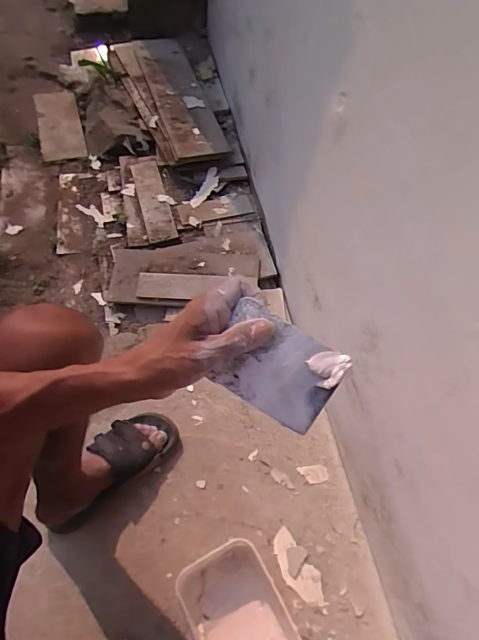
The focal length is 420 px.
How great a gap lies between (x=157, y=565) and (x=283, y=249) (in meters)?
0.731

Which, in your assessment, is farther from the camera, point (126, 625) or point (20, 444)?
point (126, 625)

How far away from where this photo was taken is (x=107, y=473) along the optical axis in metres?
0.737

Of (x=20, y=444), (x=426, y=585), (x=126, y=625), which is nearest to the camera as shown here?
(x=20, y=444)

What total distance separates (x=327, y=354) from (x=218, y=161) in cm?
102.0

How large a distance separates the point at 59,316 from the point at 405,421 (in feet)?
1.518

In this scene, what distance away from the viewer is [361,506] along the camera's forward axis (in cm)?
75.5

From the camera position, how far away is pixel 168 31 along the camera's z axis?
66.16 inches

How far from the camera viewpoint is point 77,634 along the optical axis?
2.244 ft

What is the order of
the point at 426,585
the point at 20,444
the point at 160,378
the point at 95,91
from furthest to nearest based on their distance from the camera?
the point at 95,91 → the point at 426,585 → the point at 20,444 → the point at 160,378

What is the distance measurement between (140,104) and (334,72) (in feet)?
2.262

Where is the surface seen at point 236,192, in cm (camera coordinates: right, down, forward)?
(-0.8, -36.9, 122.9)

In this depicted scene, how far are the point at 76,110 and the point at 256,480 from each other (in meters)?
1.382

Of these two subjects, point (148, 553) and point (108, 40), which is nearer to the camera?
point (148, 553)

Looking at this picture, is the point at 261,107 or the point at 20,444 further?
the point at 261,107

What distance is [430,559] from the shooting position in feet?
1.904

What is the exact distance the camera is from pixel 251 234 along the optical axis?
3.695 ft

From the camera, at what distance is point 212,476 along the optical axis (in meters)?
0.813

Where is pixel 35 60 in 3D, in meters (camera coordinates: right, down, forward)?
(-0.780, -0.993, 1.625)

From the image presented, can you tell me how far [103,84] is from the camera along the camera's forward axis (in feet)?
4.907

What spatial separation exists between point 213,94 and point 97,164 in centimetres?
44.9

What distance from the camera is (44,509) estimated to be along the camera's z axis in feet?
2.367

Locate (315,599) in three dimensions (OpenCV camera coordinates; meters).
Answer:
(0.127, 0.471, 0.716)
